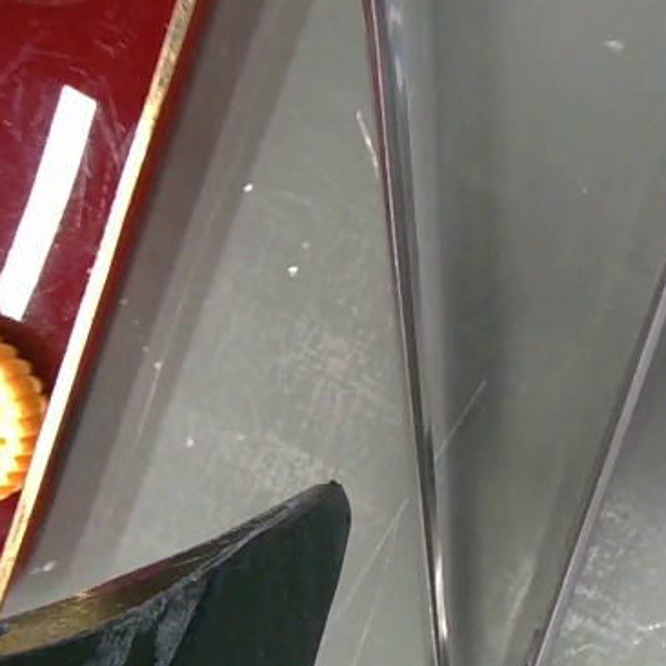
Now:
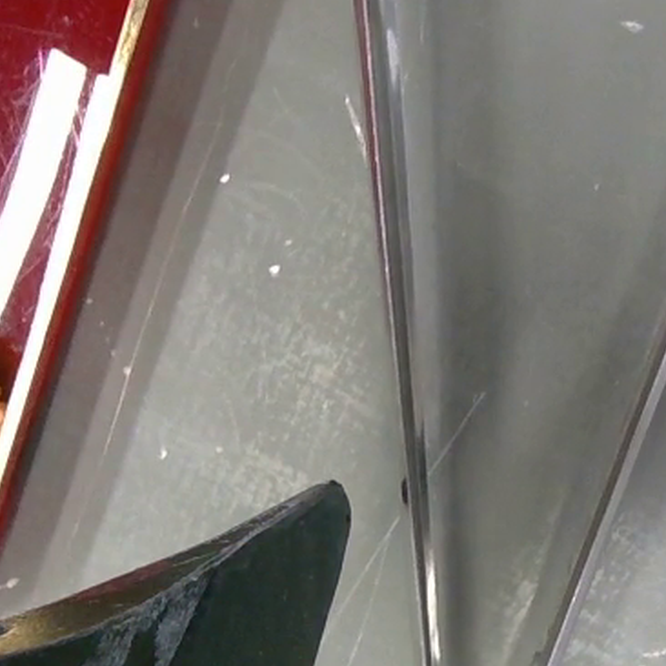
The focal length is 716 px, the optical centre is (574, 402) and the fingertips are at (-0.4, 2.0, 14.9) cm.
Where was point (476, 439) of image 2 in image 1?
[478, 424]
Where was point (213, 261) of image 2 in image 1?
[237, 263]
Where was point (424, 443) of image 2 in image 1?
[431, 430]
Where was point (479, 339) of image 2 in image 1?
[480, 331]
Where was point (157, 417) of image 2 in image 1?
[185, 408]
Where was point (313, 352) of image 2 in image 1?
[328, 345]
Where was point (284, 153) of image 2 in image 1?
[302, 165]
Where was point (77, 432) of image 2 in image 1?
[111, 422]
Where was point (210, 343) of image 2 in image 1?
[233, 338]
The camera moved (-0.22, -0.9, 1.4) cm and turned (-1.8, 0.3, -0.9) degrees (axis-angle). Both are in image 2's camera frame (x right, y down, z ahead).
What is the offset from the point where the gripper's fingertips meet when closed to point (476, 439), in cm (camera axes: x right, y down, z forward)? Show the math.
In image 1: (478, 424)
Lens distortion: small
Without the rotation = (478, 424) rotated by (1.8, -0.3, 0.9) degrees = (474, 400)
Parallax in y = 400 - 439 = -39 px
Pixels from centre = 400 - 402 = -2 px
Depth = (focal length · move down - pixels from centre · move ahead) / parallax = (716 · (-0.9) - (-2) · 1.4) / (-39) = (-644.4 - (-2.8)) / (-39) = -641.6 / (-39) = 16.5 cm
Right of the camera = (x - centre x) · depth / focal length = (476 - 574) · 16.5 / 716 = -2.3 cm
Down from the camera = (y - centre y) · depth / focal length = (439 - 402) · 16.5 / 716 = 0.9 cm
From the fingertips = (right, down, depth) - fingertips = (-2.3, 0.9, 16.5) - (-0.4, 2.0, 14.9) = (-1.9, -1.1, 1.6) cm
Between the fingers? no
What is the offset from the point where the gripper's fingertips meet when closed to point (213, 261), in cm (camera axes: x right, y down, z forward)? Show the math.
In image 1: (237, 263)
Lens distortion: small
Without the rotation = (237, 263) rotated by (1.8, -0.3, 0.9) degrees = (233, 234)
Parallax in y = 234 - 261 = -27 px
Pixels from centre = 234 - 402 = -168 px
Depth = (focal length · move down - pixels from centre · move ahead) / parallax = (716 · (-0.9) - (-168) · 1.4) / (-27) = (-644.4 - (-235.2)) / (-27) = -409.2 / (-27) = 15.2 cm
Right of the camera = (x - centre x) · depth / focal length = (213 - 574) · 15.2 / 716 = -7.7 cm
Down from the camera = (y - centre y) · depth / focal length = (261 - 402) · 15.2 / 716 = -3.0 cm
From the fingertips = (right, down, depth) - fingertips = (-7.7, -3.0, 15.2) - (-0.4, 2.0, 14.9) = (-7.3, -5.0, 0.3) cm
Between the fingers? no
